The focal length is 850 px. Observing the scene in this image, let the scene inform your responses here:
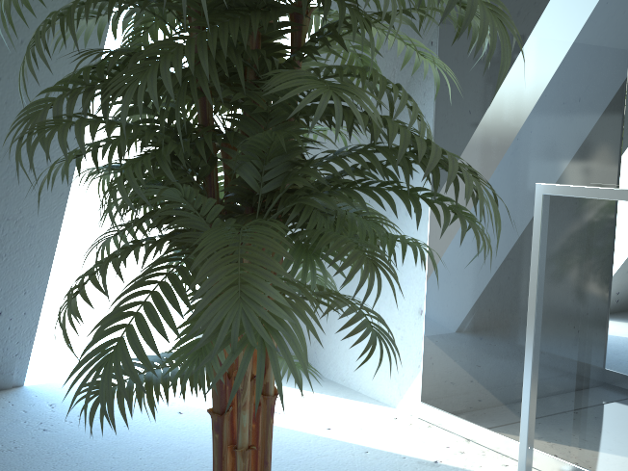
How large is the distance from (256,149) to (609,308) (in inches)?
51.7

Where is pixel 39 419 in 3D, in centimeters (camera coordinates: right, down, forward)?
(-93, 62, 287)

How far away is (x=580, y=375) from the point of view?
2409 mm

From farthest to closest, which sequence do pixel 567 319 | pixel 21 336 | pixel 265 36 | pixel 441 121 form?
pixel 21 336 → pixel 441 121 → pixel 567 319 → pixel 265 36

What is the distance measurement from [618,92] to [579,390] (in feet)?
2.73

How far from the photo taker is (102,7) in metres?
1.51

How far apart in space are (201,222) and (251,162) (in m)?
0.13

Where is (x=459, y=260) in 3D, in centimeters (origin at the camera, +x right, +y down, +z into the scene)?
(48, 8, 281)

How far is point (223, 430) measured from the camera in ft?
5.21

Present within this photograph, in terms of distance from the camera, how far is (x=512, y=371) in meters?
2.63

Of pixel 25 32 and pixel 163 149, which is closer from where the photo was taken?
pixel 163 149

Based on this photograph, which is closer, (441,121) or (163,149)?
(163,149)

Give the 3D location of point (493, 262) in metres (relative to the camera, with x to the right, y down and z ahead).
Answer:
(0.57, 0.09, 2.68)

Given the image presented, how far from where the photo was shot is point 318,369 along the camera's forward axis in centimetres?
354

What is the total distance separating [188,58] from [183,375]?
56 cm

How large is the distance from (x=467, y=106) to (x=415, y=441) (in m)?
1.10

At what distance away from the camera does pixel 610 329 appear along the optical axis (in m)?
2.32

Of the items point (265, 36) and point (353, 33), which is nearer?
point (353, 33)

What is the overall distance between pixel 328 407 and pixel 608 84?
1496mm

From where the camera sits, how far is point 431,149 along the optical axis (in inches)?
52.6

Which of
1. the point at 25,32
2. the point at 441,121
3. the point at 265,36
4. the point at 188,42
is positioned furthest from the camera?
the point at 441,121

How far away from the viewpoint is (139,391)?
4.80 feet

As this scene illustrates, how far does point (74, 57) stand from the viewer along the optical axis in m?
2.37
